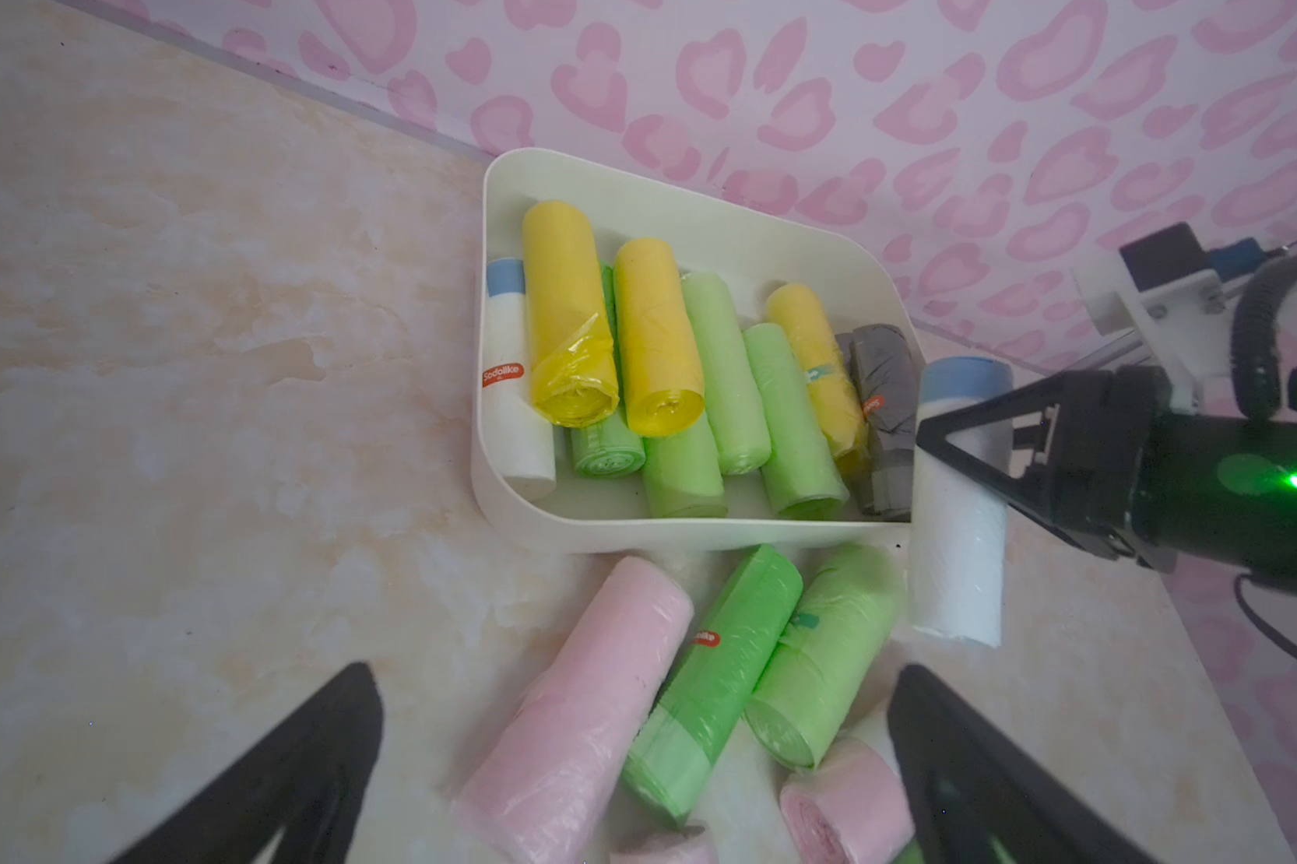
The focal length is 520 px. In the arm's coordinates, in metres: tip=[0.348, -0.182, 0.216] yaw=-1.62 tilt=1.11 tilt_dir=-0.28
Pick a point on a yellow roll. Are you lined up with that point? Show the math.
Yellow roll: at (574, 379)
Where the gripper would land if lowered vertically: (460, 742)
Gap right in the image ≈ 0.020 m
Gap up in the image ≈ 0.152 m
Image right, in the arm's axes = (cos(yaw), sin(yaw)) = (cos(-1.62), sin(-1.62)) = (-0.049, -0.999)
Image up, in the arm's axes = (-sin(yaw), cos(yaw)) = (0.999, -0.049)
Move = gap right * image right + gap up * image up = 0.020 * (-0.049, -0.999) + 0.152 * (0.999, -0.049) = (0.151, -0.027) m
Goal = tip + move = (0.348, -0.182) + (0.151, -0.027) = (0.499, -0.209) m
Length of the move = sqrt(0.151^2 + (-0.027)^2) = 0.153 m
Lined up (within 0.02 m)? 0.153 >= 0.02, so no
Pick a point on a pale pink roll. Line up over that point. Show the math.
Pale pink roll: at (533, 797)
Where the gripper would land if lowered vertically: (460, 742)
Gap right in the image ≈ 0.026 m
Gap up in the image ≈ -0.020 m
Image right, in the arm's axes = (cos(yaw), sin(yaw)) = (cos(-1.62), sin(-1.62)) = (-0.049, -0.999)
Image up, in the arm's axes = (-sin(yaw), cos(yaw)) = (0.999, -0.049)
Move = gap right * image right + gap up * image up = 0.026 * (-0.049, -0.999) + (-0.020) * (0.999, -0.049) = (-0.021, -0.025) m
Goal = tip + move = (0.348, -0.182) + (-0.021, -0.025) = (0.327, -0.207) m
Length of the move = sqrt((-0.021)^2 + (-0.025)^2) = 0.033 m
Already lined up (within 0.02 m)? 0.033 >= 0.02, so no
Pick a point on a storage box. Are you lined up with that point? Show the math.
Storage box: at (761, 252)
Where the gripper would land if lowered vertically: (460, 742)
Gap right in the image ≈ 0.191 m
Gap up in the image ≈ 0.347 m
Image right, in the arm's axes = (cos(yaw), sin(yaw)) = (cos(-1.62), sin(-1.62)) = (-0.049, -0.999)
Image up, in the arm's axes = (-sin(yaw), cos(yaw)) = (0.999, -0.049)
Move = gap right * image right + gap up * image up = 0.191 * (-0.049, -0.999) + 0.347 * (0.999, -0.049) = (0.337, -0.208) m
Goal = tip + move = (0.348, -0.182) + (0.337, -0.208) = (0.685, -0.390) m
Length of the move = sqrt(0.337^2 + (-0.208)^2) = 0.396 m
Lined up (within 0.02 m)? 0.396 >= 0.02, so no
